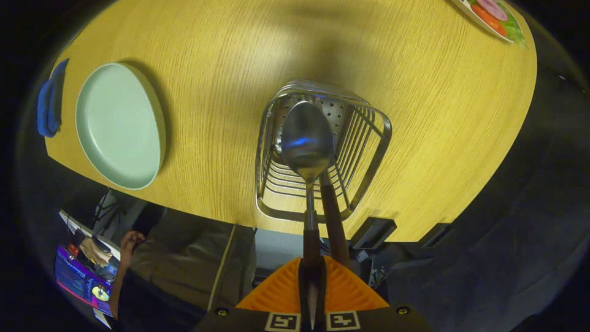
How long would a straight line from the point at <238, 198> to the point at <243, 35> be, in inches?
9.3

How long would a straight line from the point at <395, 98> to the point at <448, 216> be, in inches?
12.0

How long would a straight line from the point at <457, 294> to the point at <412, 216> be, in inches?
20.0

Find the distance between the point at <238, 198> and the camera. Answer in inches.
10.9

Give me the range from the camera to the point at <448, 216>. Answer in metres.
0.305

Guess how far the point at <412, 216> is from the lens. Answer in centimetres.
30.5

